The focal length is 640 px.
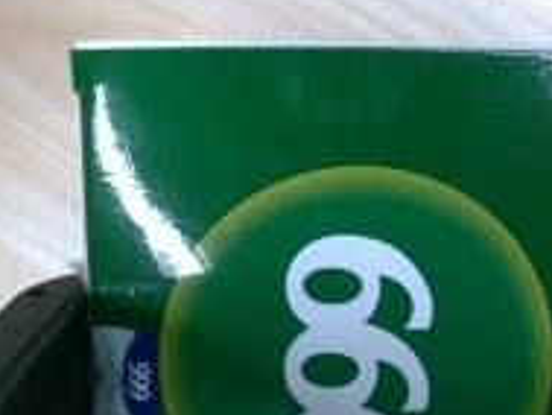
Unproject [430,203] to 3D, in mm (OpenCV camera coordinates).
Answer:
(20, -1, 84)

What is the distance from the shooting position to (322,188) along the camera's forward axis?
8.5 cm

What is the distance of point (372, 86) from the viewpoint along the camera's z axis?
0.274 ft

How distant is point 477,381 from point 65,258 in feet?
0.46

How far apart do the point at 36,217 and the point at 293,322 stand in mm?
131

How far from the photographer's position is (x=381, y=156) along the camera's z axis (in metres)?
0.08

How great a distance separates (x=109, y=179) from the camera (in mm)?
87

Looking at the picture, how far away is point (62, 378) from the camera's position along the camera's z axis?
0.08 metres

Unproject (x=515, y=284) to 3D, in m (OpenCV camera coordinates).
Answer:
(0.032, 0.010, 0.084)

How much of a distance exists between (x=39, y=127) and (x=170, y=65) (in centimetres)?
12.0

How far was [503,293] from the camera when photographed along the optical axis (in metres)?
0.08

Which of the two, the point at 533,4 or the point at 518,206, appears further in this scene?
the point at 533,4

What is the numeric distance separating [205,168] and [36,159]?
4.84 inches

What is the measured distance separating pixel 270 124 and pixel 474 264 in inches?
1.30

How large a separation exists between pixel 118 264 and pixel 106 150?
15 mm

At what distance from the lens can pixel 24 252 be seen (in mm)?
193

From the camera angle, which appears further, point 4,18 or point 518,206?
point 4,18

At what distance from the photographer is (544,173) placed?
8.3 centimetres

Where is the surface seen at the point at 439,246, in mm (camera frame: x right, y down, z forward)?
(22, 5, 84)

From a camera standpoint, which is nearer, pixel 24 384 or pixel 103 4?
pixel 24 384

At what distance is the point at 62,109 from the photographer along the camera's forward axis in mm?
191
